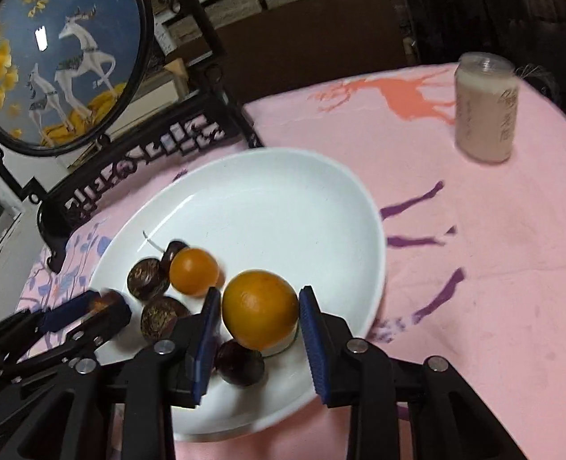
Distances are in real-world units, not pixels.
The straight-line distance between point <38, 129> and point <212, 218> is 30 cm.
Point <235, 449> has a depth from the camera of 12 cm.
Looking through the camera, point <289, 141> is about 32 cm away.
Point <38, 129> lies at roughly 25 cm from the camera.
The depth offset of point <212, 218> relative to point <481, 101> is 10 cm.
